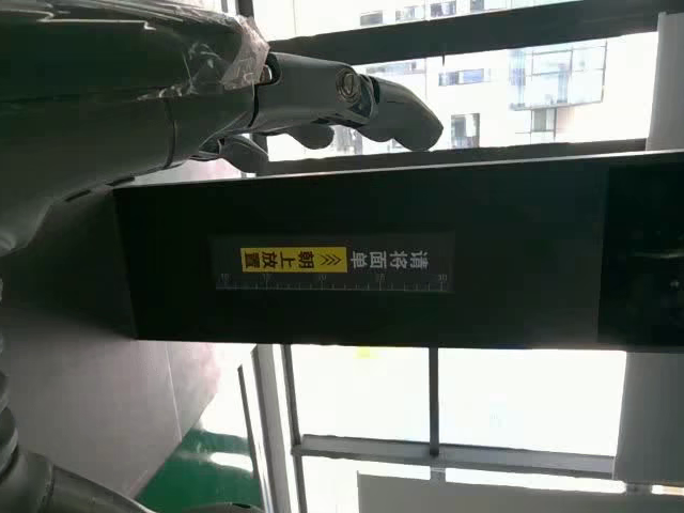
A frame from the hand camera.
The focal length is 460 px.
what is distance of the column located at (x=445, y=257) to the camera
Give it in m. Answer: About 0.35 m.
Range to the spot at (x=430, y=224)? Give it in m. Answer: About 0.35 m.
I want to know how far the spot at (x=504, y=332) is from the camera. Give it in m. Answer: About 0.36 m.
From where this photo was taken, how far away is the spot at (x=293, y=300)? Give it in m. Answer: About 0.39 m.
